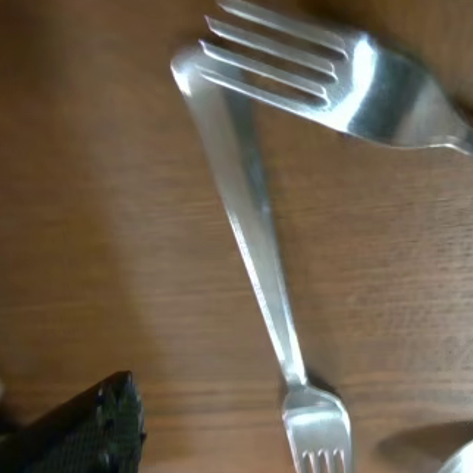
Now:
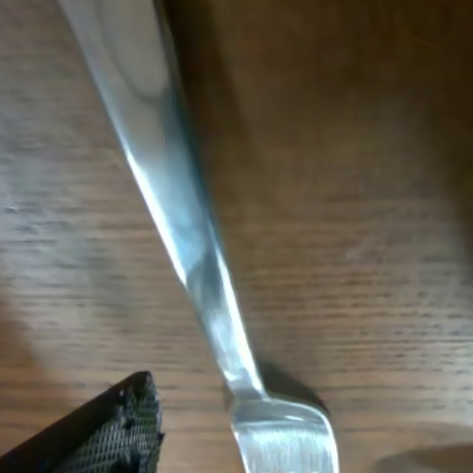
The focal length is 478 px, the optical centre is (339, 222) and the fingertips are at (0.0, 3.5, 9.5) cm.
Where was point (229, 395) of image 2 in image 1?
[285, 387]
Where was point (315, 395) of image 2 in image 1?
[335, 391]
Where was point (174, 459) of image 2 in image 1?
[240, 451]
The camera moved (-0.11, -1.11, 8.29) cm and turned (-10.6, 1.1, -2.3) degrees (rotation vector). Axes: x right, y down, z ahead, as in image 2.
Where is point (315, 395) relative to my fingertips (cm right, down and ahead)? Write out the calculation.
In image 1: (335, 391)
Lens distortion: small
Corrected for the turn = (335, 391) rotated by (10.6, -1.1, 2.3) degrees = (321, 296)
Parallax in y = 296 - 395 = -99 px
Pixels from centre = 296 - 222 = 74 px
Depth = (focal length * move down - pixels from centre * move ahead) / parallax = (478 * (-1.11) - 74 * 8.29) / (-99) = (-530.58 - 613.46) / (-99) = -1144.04 / (-99) = 11.6 cm
Right of the camera = (x - centre x) * depth / focal length = (315 - 339) * 11.6 / 478 = -0.6 cm
Down from the camera = (y - centre y) * depth / focal length = (395 - 222) * 11.6 / 478 = 4.2 cm
From the fingertips = (right, down, depth) - fingertips = (-0.6, 4.2, 11.6) - (0.0, 3.5, 9.5) = (-0.6, 0.7, 2.1) cm
Between the fingers? no
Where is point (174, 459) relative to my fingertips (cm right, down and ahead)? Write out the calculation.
In image 1: (240, 451)
Lens distortion: small
Corrected for the turn = (240, 451) rotated by (10.6, -1.1, 2.3) degrees = (230, 347)
Parallax in y = 347 - 459 = -112 px
Pixels from centre = 347 - 222 = 125 px
Depth = (focal length * move down - pixels from centre * move ahead) / parallax = (478 * (-1.11) - 125 * 8.29) / (-112) = (-530.58 - 1036.25) / (-112) = -1566.83 / (-112) = 14.0 cm
Right of the camera = (x - centre x) * depth / focal length = (174 - 339) * 14.0 / 478 = -4.8 cm
Down from the camera = (y - centre y) * depth / focal length = (459 - 222) * 14.0 / 478 = 6.9 cm
From the fingertips = (right, down, depth) - fingertips = (-4.8, 6.9, 14.0) - (0.0, 3.5, 9.5) = (-4.8, 3.4, 4.5) cm
Between the fingers? no
